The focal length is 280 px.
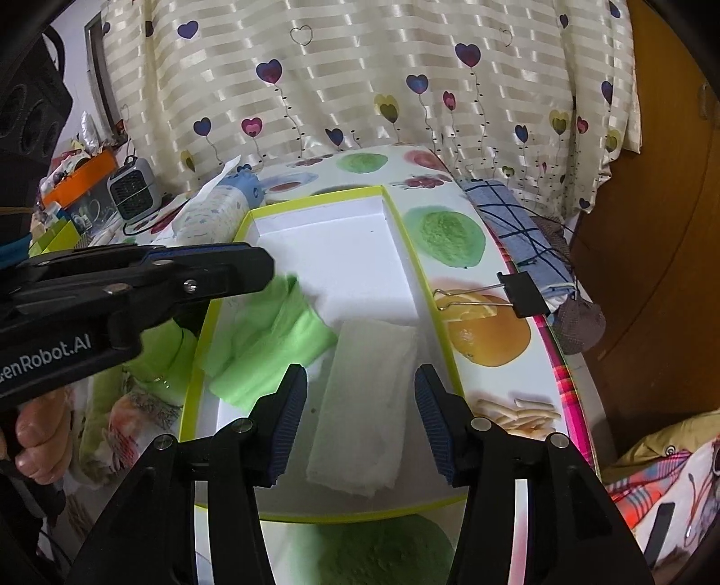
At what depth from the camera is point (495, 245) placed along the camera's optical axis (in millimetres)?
244

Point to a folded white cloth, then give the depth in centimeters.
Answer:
[364,396], 14.6 centimeters

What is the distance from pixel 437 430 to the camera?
0.080m

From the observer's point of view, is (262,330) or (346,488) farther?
(262,330)

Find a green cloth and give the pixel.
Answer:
(275,346)

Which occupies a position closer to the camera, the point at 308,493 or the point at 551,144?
the point at 308,493

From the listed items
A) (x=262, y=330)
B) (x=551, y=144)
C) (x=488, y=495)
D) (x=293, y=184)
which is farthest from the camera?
(x=551, y=144)

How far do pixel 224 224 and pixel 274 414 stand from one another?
21.1 centimetres

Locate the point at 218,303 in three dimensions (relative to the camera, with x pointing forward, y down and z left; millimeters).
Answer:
(190, 1, 105)

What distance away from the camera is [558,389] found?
14.1 cm

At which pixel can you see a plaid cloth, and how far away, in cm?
(517, 225), 53.7 cm

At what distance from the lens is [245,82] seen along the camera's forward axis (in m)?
0.448

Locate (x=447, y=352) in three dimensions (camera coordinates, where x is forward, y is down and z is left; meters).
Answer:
(0.141, 0.027, -0.047)

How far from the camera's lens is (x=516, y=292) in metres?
0.202

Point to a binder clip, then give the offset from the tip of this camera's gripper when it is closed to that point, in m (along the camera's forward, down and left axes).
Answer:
[522,292], offset (0.072, -0.045, -0.135)

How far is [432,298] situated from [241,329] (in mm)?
129

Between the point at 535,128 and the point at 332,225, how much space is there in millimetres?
653

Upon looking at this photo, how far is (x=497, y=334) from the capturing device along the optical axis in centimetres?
17.8

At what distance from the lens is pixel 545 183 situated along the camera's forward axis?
0.623 m

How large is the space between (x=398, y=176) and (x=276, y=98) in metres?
0.414

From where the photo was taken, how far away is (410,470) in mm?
126
